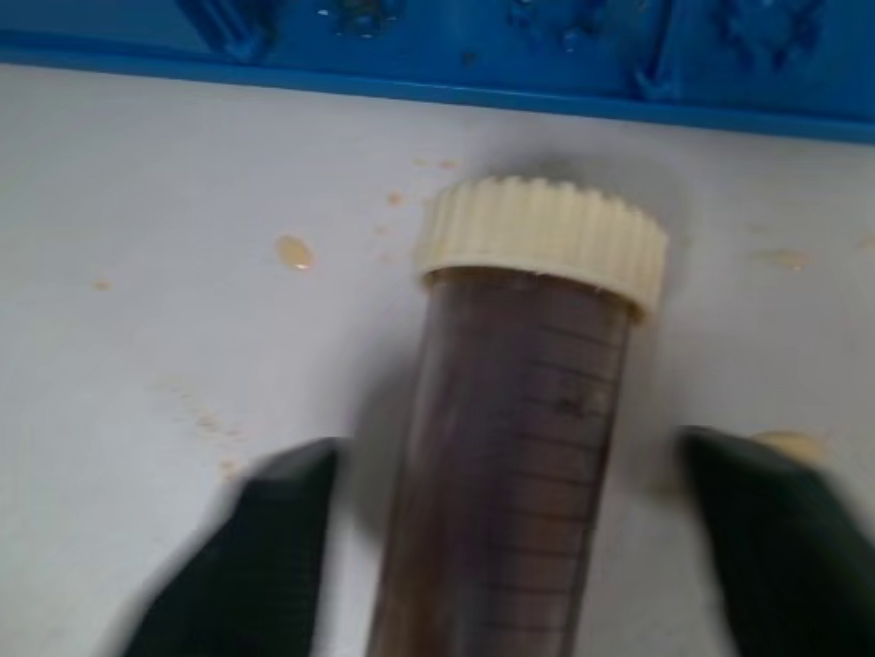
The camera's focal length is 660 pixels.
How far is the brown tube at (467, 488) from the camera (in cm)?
9.0
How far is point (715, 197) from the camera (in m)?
0.111
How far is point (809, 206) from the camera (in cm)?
10.9
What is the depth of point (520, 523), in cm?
8.4
